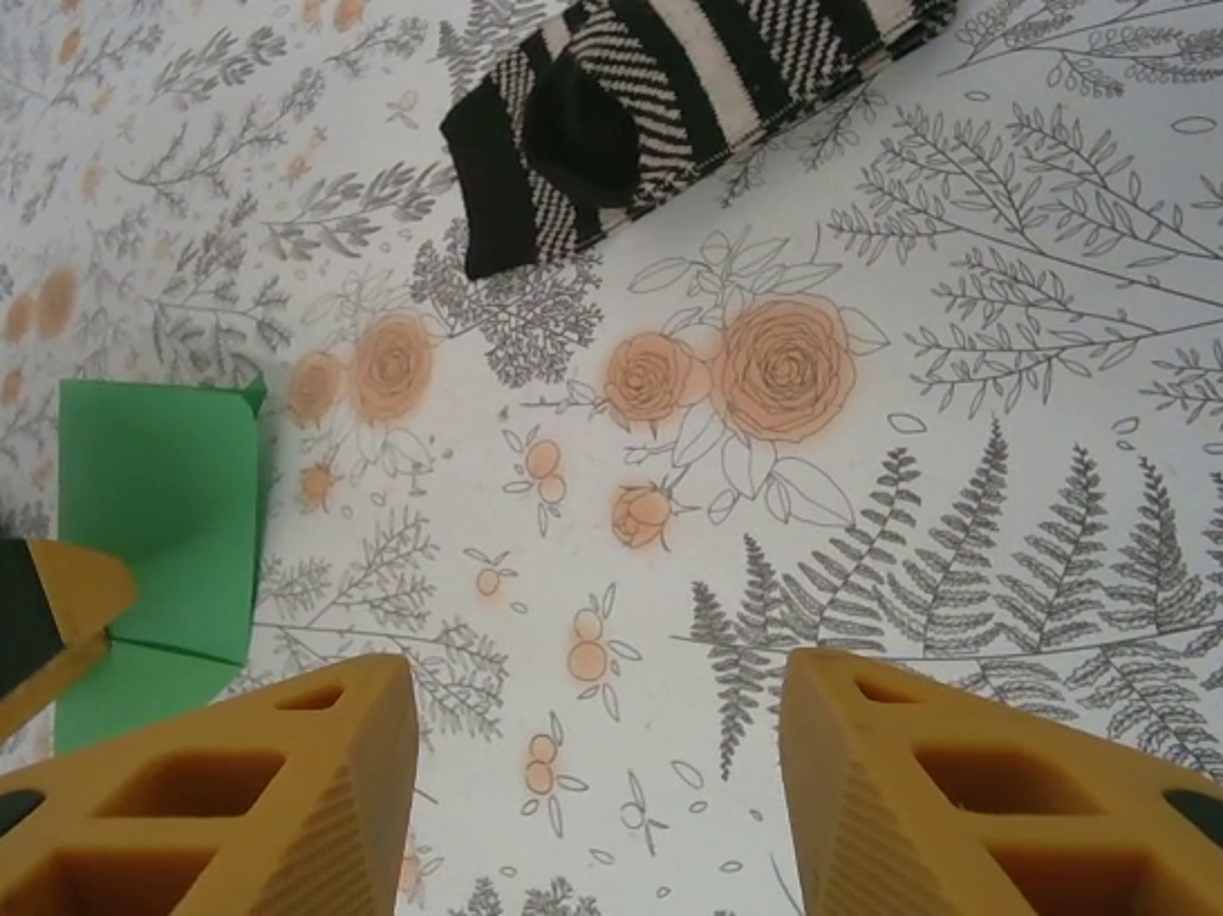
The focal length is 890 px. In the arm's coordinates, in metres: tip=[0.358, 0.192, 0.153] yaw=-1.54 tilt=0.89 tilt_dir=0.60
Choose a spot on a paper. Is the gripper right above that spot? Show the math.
Paper: pixel (155, 513)
Going straight down, the gripper lands at: (930, 646)
Error right in the picture: about -0.282 m
Error up in the picture: about 0.045 m
Picture right, in the arm's axes = (cos(yaw), sin(yaw)) = (cos(-1.54), sin(-1.54)) = (0.031, -1.000)
Picture up, in the arm's axes = (-sin(yaw), cos(yaw)) = (1.000, 0.031)
Move = error right * picture right + error up * picture up = -0.282 * (0.031, -1.000) + 0.045 * (1.000, 0.031) = (0.036, 0.283) m
Goal = tip + move = (0.358, 0.192) + (0.036, 0.283) = (0.394, 0.475) m
Distance to move = sqrt(0.036^2 + 0.283^2) = 0.285 m
Lined up (within 0.02 m)? 0.285 >= 0.02, so no
